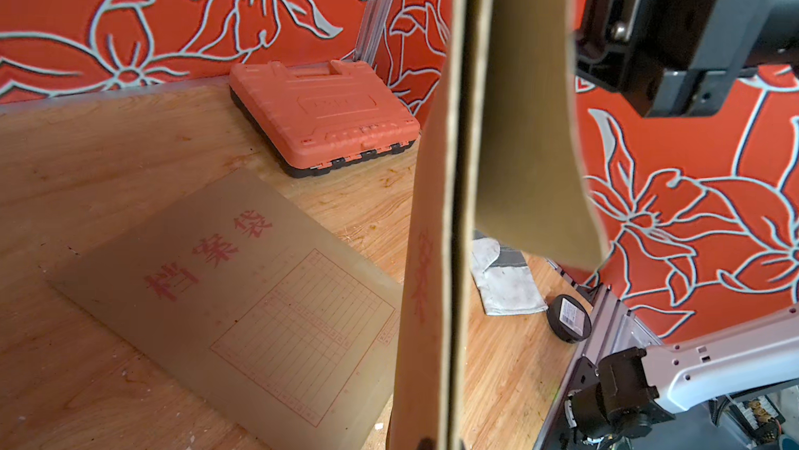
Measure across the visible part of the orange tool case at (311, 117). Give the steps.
Actual size ≈ 27.2 cm
Opposite edges: (253, 121), (409, 111)
Apparent size = √((409 - 253)² + (121 - 111)²) = 156 px
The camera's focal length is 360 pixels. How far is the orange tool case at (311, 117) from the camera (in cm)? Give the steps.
Depth = focal length × actual size / apparent size = 360 × 27.2 / 156 = 62.8 cm
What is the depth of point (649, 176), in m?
0.634
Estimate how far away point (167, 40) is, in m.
0.514
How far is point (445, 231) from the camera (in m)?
0.074
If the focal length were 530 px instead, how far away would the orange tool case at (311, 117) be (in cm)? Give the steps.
Depth = focal length × actual size / apparent size = 530 × 27.2 / 156 = 92.4 cm
